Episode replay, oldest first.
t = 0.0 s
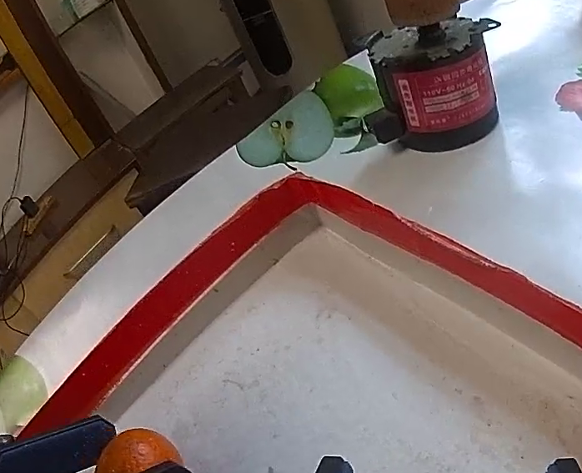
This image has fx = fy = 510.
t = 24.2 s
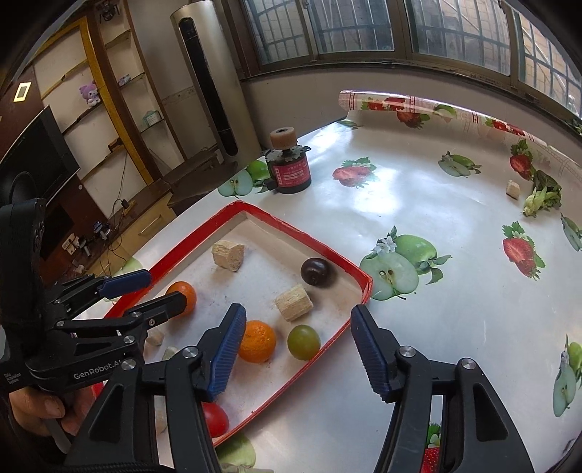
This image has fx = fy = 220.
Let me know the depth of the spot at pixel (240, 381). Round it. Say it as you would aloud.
Sixteen centimetres
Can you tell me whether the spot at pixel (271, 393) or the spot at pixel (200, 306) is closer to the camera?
The spot at pixel (271, 393)
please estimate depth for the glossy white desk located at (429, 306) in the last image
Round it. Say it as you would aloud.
Seventeen centimetres
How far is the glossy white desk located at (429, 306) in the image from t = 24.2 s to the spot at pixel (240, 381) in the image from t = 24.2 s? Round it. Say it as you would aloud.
Seventeen centimetres
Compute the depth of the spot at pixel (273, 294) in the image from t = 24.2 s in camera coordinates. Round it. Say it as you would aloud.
Twenty-one centimetres
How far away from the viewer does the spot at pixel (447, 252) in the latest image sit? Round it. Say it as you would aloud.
Twenty centimetres
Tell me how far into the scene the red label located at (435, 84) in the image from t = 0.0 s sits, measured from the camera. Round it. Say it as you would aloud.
Twenty-three centimetres
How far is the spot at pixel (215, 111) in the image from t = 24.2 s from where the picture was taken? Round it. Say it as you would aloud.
One hundred forty-four centimetres
